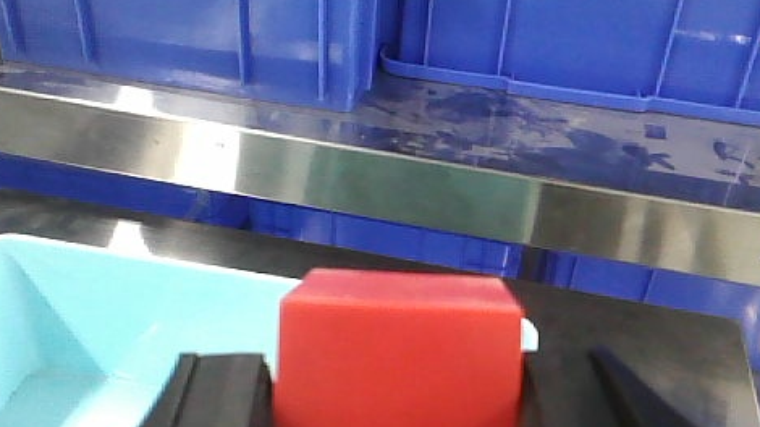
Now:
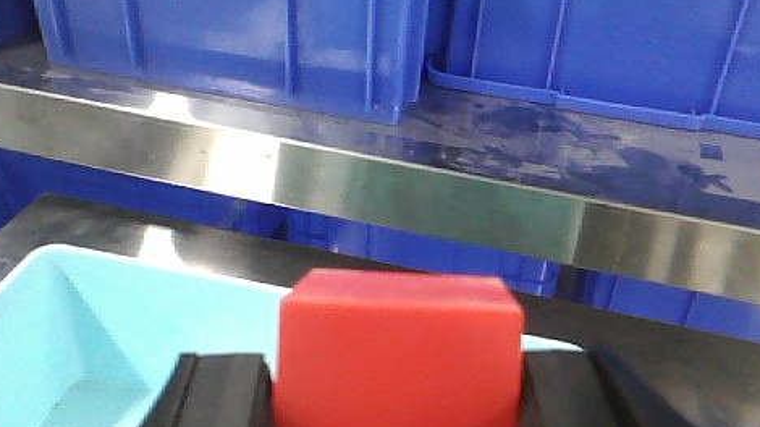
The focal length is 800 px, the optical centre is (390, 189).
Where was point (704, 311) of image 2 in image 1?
[660, 291]
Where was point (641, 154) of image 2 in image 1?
[588, 135]
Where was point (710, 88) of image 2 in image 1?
[654, 70]
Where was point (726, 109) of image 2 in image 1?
[670, 90]
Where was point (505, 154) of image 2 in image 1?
[456, 138]
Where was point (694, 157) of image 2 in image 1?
[639, 137]
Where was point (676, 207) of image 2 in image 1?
[623, 185]
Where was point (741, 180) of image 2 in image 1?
[684, 158]
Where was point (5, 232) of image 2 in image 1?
out of view
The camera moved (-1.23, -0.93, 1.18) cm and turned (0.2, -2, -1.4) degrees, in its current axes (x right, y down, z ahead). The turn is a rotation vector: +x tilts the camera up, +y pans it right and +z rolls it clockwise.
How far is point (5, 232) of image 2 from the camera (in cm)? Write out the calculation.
Match in image 1: out of view, so can't triangulate
Estimated depth ≈ 63.4 cm
